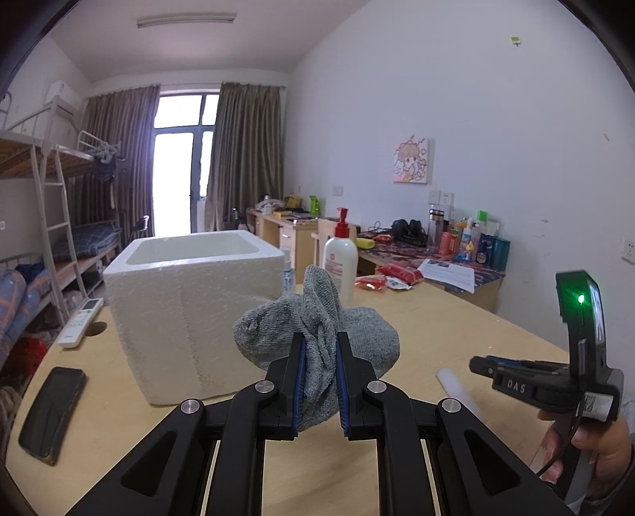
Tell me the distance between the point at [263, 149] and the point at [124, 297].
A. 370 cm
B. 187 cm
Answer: A. 370 cm
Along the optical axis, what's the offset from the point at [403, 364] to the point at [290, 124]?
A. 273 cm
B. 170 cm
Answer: A. 273 cm
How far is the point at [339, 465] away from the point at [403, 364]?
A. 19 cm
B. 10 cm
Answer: A. 19 cm
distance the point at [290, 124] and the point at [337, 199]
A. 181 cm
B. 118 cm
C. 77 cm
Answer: A. 181 cm
